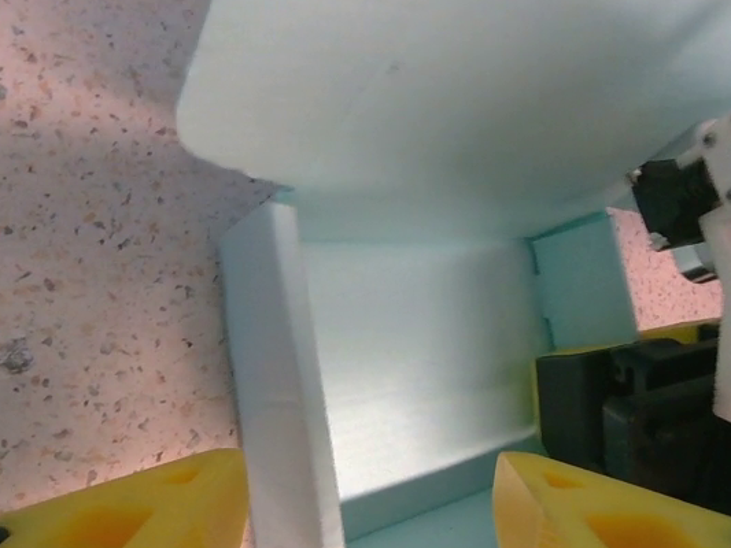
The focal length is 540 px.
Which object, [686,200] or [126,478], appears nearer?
[126,478]

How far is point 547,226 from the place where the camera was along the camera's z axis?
0.747 ft

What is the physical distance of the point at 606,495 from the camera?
0.072 meters

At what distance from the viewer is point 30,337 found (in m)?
0.135

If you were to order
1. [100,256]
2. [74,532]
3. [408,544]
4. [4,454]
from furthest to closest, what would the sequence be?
[408,544]
[100,256]
[4,454]
[74,532]

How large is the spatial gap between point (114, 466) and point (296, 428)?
5.6cm

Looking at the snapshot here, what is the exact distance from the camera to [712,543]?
0.061 metres

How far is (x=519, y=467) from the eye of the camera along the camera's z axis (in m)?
0.081

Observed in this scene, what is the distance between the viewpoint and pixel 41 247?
5.54 inches

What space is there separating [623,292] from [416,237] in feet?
0.280

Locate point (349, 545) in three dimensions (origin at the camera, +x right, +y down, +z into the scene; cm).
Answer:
(-0.5, 8.7, 16.8)

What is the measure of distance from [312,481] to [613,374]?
103 millimetres

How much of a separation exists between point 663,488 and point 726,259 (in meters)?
0.061

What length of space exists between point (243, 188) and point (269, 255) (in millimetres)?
59

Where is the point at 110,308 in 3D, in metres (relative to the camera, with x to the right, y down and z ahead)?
(-0.071, 0.010, 0.147)

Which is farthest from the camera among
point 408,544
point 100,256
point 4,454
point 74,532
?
point 408,544

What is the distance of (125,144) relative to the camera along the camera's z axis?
0.520ft

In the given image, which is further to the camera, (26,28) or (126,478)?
(26,28)

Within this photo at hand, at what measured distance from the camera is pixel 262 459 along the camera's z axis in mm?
141

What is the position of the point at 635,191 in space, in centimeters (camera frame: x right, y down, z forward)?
(7.9, -2.4, 15.7)

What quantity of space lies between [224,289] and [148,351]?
28 millimetres

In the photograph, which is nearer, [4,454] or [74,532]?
[74,532]

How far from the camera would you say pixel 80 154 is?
5.95 inches
